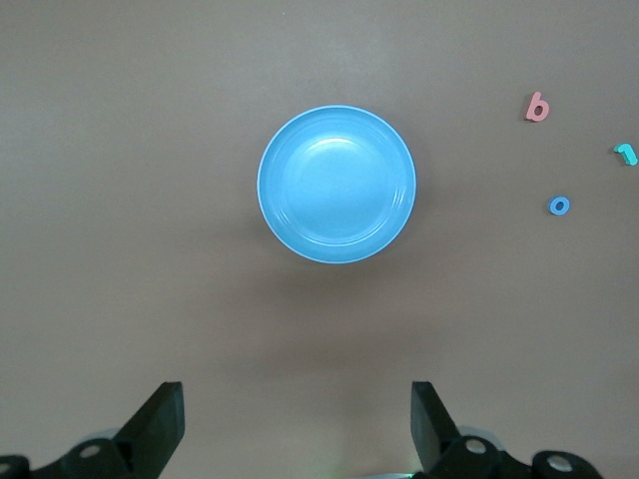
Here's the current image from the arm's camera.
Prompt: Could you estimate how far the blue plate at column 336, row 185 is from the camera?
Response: 50.0cm

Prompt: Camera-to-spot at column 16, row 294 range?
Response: 55.2cm

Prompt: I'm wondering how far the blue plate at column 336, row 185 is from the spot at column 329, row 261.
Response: 10.0cm

